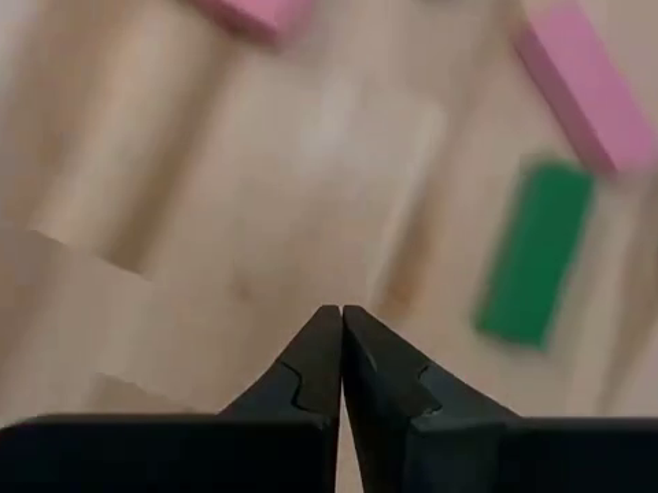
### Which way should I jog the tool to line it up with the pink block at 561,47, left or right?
right

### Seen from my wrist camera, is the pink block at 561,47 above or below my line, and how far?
up: 7.2 cm

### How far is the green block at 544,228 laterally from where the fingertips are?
right: 8.8 cm

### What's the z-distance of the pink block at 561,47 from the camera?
17.6 cm

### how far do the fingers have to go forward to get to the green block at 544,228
7.7 cm

